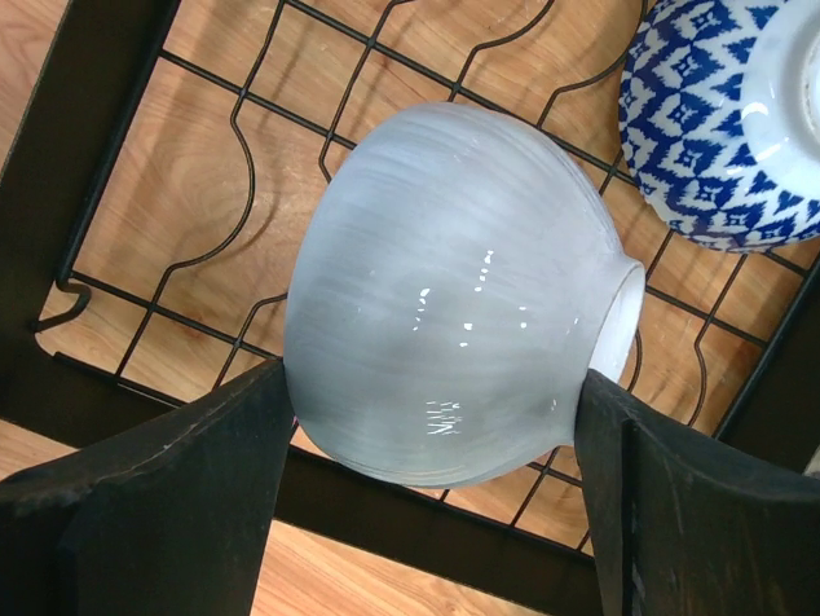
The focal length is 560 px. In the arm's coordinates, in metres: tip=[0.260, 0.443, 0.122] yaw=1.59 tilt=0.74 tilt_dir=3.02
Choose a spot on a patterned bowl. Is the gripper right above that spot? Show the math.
Patterned bowl: pixel (784, 89)
Going straight down, the gripper lands at: (431, 374)
Gap right in the image ≈ 0.114 m
Gap up in the image ≈ 0.081 m
Image right, in the arm's axes = (cos(yaw), sin(yaw)) = (cos(1.59), sin(1.59)) = (-0.019, 1.000)
Image up, in the arm's axes = (-sin(yaw), cos(yaw)) = (-1.000, -0.019)
Move = gap right · image right + gap up · image up = 0.114 · (-0.019, 1.000) + 0.081 · (-1.000, -0.019) = (-0.083, 0.112) m
Goal = tip + move = (0.260, 0.443) + (-0.083, 0.112) = (0.177, 0.555) m
Distance to move = √((-0.083)² + 0.112²) = 0.139 m
Lined up (within 0.02 m)? 0.139 ≥ 0.02, so no
